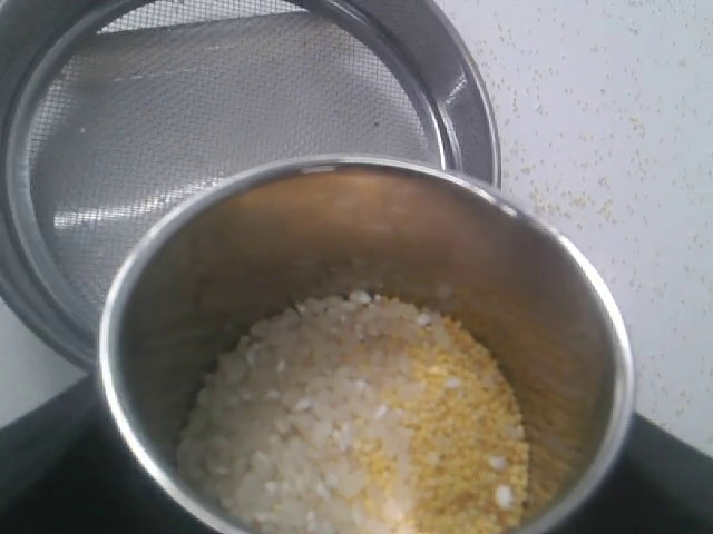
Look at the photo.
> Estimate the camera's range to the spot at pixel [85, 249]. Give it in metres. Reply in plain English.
The depth of the spot at pixel [85, 249] is 0.234 metres.
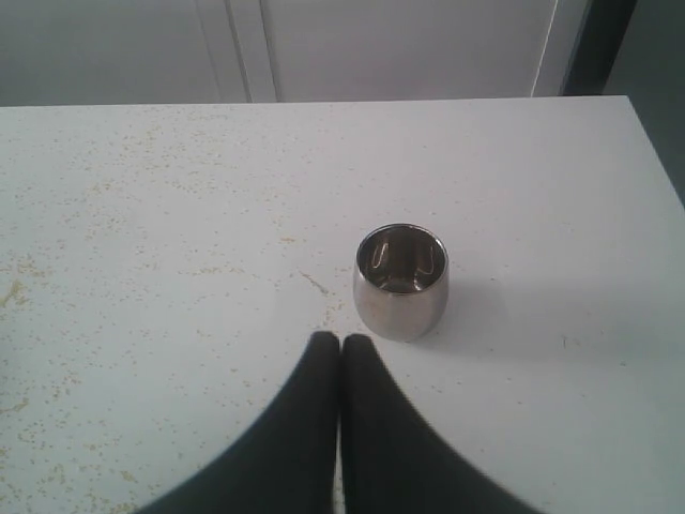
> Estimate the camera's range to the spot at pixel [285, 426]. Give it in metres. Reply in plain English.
The depth of the spot at pixel [285, 426] is 0.078 metres.
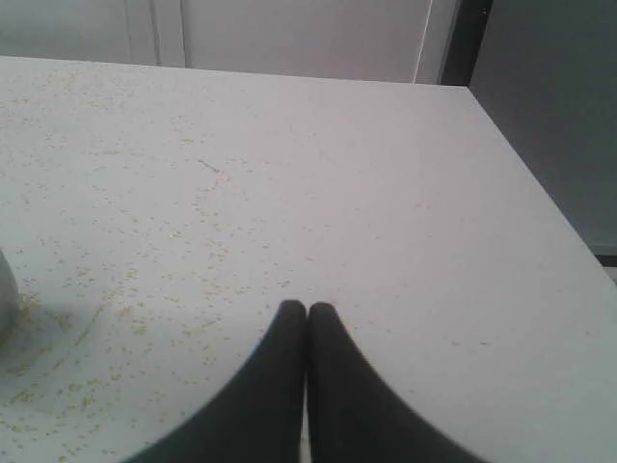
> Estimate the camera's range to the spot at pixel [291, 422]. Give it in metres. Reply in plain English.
The depth of the spot at pixel [291, 422] is 0.069 metres.
